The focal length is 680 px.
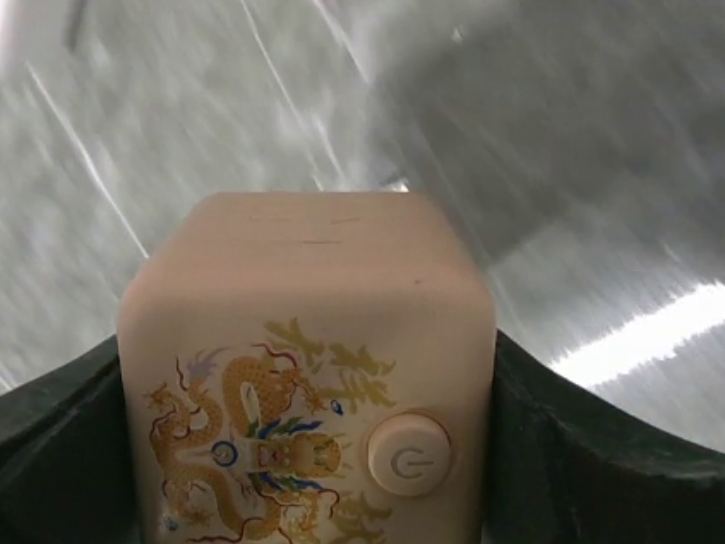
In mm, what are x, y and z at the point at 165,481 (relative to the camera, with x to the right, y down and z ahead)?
(-29, 31, 99)

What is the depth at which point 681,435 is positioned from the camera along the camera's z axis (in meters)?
0.173

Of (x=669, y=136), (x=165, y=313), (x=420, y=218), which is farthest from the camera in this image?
(x=669, y=136)

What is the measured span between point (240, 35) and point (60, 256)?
139mm

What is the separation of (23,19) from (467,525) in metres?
0.188

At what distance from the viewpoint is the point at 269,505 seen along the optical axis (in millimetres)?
99

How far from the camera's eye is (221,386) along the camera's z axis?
0.094 meters

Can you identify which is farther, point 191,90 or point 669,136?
point 191,90

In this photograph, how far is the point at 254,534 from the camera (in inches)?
3.97

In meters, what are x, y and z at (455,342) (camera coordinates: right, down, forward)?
(0.013, 0.010, 0.094)

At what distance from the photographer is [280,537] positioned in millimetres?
101

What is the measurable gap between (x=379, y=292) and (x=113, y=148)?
6.54 inches

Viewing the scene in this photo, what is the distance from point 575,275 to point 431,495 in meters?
0.085

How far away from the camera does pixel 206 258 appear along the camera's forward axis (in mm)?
99

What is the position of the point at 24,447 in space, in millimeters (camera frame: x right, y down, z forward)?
(-40, 20, 78)

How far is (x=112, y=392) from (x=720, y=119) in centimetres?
12.6

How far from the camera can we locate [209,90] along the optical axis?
0.639 ft

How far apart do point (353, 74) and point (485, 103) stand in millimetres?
35

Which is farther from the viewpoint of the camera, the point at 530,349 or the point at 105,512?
the point at 530,349

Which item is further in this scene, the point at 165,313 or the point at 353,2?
the point at 353,2

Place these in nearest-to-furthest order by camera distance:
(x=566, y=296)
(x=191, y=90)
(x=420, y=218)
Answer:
(x=420, y=218) → (x=566, y=296) → (x=191, y=90)

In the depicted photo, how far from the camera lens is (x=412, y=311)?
0.301ft

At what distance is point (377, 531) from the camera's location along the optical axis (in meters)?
0.102
